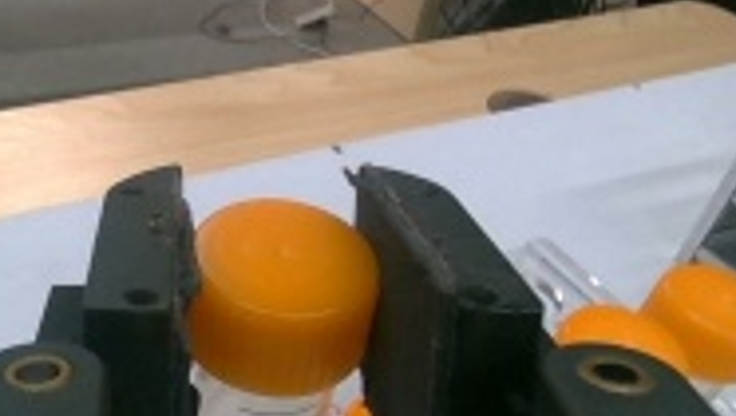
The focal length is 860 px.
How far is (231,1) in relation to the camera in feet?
6.640

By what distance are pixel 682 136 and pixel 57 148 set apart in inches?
12.27

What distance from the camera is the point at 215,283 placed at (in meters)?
0.094

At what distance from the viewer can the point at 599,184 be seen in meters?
0.424

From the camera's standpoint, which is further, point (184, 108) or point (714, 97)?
point (714, 97)

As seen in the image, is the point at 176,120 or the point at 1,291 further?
the point at 176,120

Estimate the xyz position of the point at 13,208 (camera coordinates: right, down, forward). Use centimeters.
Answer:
(-15.0, 0.0, 34.6)

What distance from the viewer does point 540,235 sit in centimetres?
38.3

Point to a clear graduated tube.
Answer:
(286, 295)

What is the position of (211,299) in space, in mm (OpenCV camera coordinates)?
(-17, 10, 93)

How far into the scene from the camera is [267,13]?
2.007 metres

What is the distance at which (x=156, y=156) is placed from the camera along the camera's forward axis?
398 millimetres

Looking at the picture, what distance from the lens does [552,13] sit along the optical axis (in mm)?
1601

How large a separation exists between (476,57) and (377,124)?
0.370 ft

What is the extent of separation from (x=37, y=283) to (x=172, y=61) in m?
1.536

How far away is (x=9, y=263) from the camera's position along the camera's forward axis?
0.295 m

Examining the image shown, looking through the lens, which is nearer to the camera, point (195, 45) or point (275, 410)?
point (275, 410)

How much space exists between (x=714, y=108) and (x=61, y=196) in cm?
34.8
